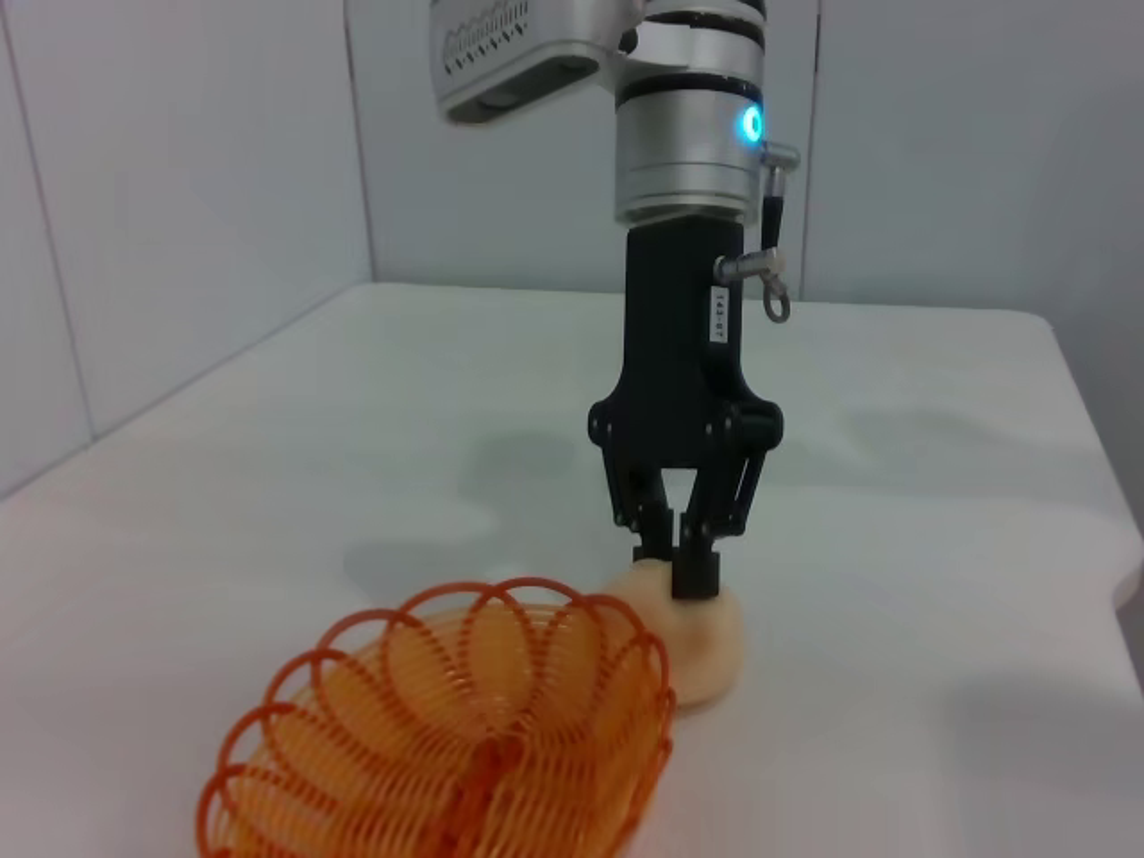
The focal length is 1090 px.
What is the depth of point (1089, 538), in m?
0.54
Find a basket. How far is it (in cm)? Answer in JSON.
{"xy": [497, 724], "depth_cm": 40.4}
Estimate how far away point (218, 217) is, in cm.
75.4
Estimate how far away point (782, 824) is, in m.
0.37
